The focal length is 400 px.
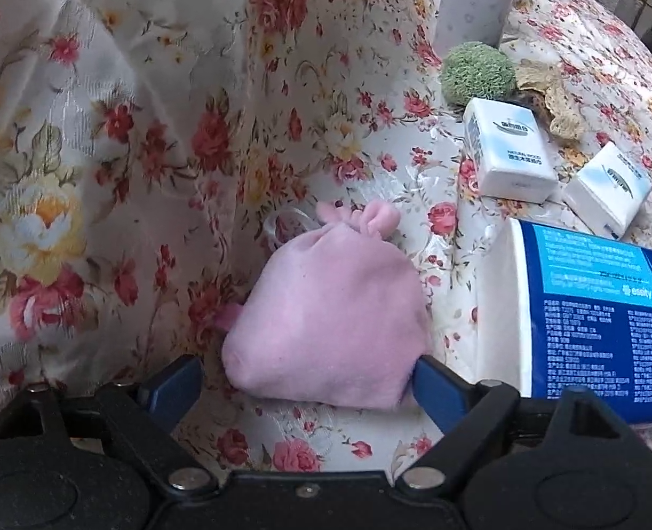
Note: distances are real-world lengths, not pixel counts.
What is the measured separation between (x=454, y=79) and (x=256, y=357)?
0.232m

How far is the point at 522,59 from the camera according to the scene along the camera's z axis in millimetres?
301

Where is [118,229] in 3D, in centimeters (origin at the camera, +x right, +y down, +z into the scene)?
(-6.3, -1.1, 11.0)

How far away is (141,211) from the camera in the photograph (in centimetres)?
11.9

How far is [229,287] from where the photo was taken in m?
0.177

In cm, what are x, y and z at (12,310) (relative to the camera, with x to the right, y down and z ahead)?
(-8.3, 1.2, 8.1)

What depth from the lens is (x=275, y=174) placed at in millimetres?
202

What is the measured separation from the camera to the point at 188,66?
0.409 feet

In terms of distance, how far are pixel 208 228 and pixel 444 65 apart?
21.7 cm

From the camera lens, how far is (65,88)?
90mm

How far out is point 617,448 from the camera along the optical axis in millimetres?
55

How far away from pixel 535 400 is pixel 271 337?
0.322ft

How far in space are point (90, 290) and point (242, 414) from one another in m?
0.100

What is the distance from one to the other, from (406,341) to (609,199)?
0.178 m

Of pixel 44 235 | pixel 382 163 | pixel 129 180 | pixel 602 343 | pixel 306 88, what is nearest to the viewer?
pixel 44 235

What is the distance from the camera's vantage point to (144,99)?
11.1 centimetres

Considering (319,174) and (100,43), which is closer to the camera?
(100,43)

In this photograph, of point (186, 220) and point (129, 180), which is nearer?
point (129, 180)

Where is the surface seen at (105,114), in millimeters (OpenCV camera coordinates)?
(-66, -46, 100)

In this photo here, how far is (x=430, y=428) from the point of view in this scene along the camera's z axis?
17.2 centimetres

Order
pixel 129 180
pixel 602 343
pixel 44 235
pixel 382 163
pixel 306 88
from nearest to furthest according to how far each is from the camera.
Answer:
pixel 44 235 → pixel 129 180 → pixel 602 343 → pixel 306 88 → pixel 382 163

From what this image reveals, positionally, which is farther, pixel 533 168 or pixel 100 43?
pixel 533 168

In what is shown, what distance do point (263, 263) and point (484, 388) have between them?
0.135 meters
